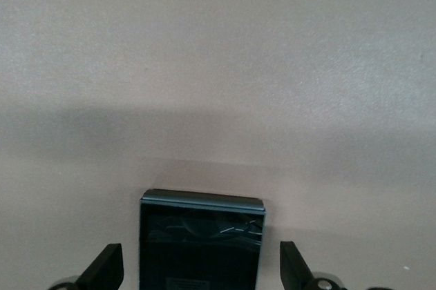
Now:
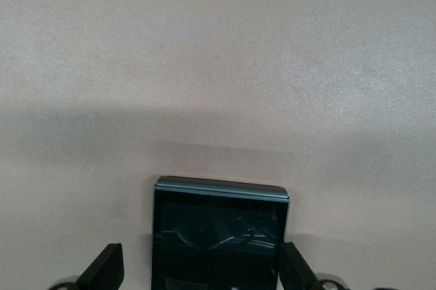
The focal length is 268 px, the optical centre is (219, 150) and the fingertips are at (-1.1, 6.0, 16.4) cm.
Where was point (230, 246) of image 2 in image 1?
[215, 249]
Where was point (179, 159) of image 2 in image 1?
[165, 174]
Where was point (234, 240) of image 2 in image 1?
[217, 246]
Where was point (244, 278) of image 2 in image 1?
[225, 284]
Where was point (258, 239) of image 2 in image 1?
[240, 242]
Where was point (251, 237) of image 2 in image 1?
[232, 243]
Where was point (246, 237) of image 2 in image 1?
[227, 243]
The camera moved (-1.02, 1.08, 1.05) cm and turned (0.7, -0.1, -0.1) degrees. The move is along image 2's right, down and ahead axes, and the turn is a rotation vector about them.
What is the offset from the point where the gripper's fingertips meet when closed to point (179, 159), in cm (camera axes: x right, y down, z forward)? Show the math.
Match in image 1: (165, 174)
Lens distortion: small
With the camera's turn undone = (165, 174) rotated by (-0.7, 0.1, 0.1) degrees = (165, 177)
Shift in y = 177 - 159 = 18 px
Pixels from centre = 177 - 150 = 27 px
Depth = (focal length · move down - pixels from centre · move ahead) / shift = (268 · 1.08 - 27 · 1.05) / 18 = (289.44 - 28.35) / 18 = 261.09 / 18 = 14.5 cm
Right of the camera = (x - centre x) · depth / focal length = (179 - 219) · 14.5 / 268 = -2.2 cm
Down from the camera = (y - centre y) · depth / focal length = (159 - 150) · 14.5 / 268 = 0.5 cm
Offset = (right, down, depth) - fingertips = (-2.2, 0.5, 14.5) - (-1.1, 6.0, 16.4) = (-1.1, -5.5, -1.9) cm
Between the fingers? no
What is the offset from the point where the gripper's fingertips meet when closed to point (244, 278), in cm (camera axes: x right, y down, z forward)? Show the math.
Match in image 1: (225, 284)
Lens distortion: small
With the camera's turn undone = (225, 284) rotated by (-0.7, 0.1, 0.1) degrees = (225, 288)
Shift in x = 225 - 244 = -19 px
Pixels from centre = 225 - 219 = 6 px
Depth = (focal length · move right - pixels from centre · move ahead) / shift = (268 · (-1.02) - 6 · 1.05) / (-19) = (-273.36 - 6.3) / (-19) = -279.66 / (-19) = 14.7 cm
Right of the camera = (x - centre x) · depth / focal length = (244 - 219) · 14.7 / 268 = 1.4 cm
Down from the camera = (y - centre y) · depth / focal length = (278 - 150) · 14.7 / 268 = 7.0 cm
Offset = (right, down, depth) - fingertips = (1.4, 7.0, 14.7) - (-1.1, 6.0, 16.4) = (2.5, 1.0, -1.7) cm
Between the fingers? maybe
